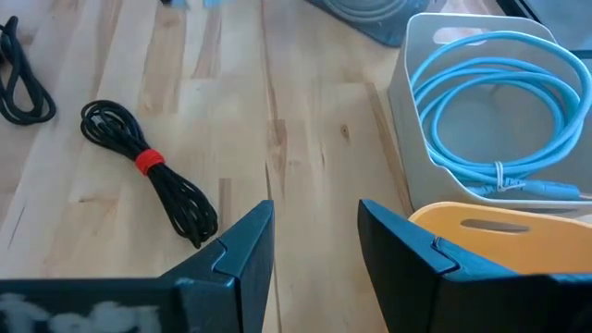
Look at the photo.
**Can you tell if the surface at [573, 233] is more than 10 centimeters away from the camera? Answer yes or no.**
yes

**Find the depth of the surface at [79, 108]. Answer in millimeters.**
~308 millimeters

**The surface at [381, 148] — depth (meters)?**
~0.302 meters

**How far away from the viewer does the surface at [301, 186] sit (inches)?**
~10.9 inches

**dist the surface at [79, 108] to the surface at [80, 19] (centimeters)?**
~14.9 centimeters

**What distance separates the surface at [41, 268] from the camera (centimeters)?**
~23.1 centimeters

